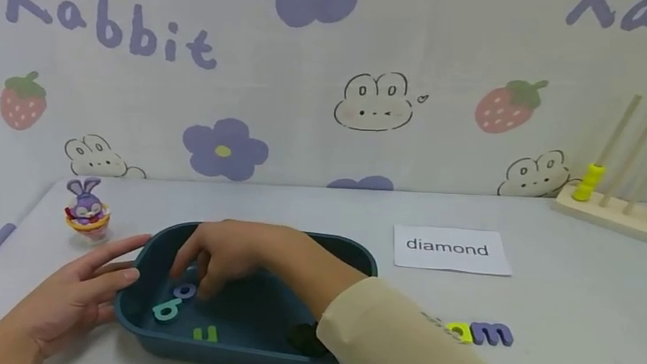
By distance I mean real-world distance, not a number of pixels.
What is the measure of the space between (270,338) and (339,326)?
11.8 centimetres

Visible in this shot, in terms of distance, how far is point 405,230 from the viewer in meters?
0.610

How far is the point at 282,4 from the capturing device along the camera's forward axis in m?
0.509

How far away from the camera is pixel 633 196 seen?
65.9 cm

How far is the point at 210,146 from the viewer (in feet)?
2.100

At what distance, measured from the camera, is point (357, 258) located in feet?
1.524

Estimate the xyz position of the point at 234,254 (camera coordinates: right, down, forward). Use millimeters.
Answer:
(-80, 72, 403)

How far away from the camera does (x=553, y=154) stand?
25.51 inches

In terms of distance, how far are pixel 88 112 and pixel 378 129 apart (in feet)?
1.304

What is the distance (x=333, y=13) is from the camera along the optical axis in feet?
1.696

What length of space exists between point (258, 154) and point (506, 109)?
1.057ft

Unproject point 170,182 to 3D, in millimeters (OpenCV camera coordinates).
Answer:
(-232, 0, 683)

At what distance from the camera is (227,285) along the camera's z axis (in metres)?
0.469

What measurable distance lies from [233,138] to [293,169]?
100 mm

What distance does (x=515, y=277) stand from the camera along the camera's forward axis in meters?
0.547

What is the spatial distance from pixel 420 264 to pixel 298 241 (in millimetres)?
223

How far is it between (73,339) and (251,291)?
0.597 ft

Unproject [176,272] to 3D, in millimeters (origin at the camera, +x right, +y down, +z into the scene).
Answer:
(-156, 107, 473)
